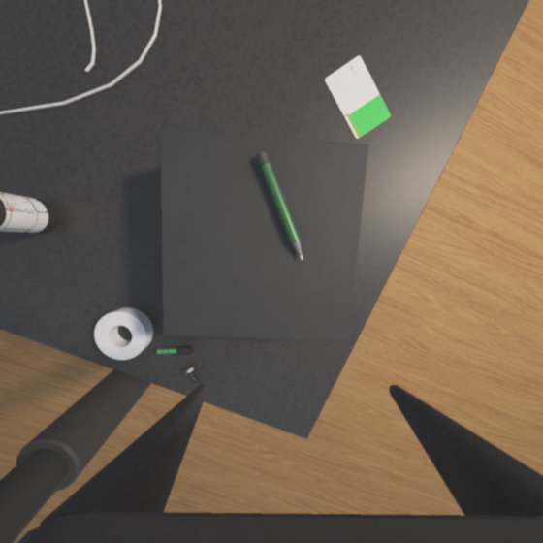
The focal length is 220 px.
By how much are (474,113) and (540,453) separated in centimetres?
176.9

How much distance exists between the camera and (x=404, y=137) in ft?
0.97

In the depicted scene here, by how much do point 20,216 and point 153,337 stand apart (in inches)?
8.23

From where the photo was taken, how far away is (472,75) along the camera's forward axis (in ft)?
0.95

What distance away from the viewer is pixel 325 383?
1.122 ft

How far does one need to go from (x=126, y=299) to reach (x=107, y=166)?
0.18 m

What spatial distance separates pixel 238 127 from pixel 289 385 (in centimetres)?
38.0

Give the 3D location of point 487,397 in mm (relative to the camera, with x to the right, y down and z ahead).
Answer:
(1104, 643, 1110)

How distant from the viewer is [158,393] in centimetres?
103.8

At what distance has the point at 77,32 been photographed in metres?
0.27

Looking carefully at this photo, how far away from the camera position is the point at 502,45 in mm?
286

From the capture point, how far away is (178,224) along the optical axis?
0.22 m

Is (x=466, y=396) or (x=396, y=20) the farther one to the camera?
(x=466, y=396)

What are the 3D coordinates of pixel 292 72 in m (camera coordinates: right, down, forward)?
(0.027, -0.258, 0.280)

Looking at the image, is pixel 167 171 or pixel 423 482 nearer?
pixel 167 171

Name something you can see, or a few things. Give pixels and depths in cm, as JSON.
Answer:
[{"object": "bolt", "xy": [192, 374], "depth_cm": 32.3}, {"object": "card", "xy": [357, 97], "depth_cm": 28.7}, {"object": "plug", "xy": [177, 350], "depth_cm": 31.3}, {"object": "pen", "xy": [279, 202], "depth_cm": 21.3}]

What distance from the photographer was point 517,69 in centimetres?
90.4
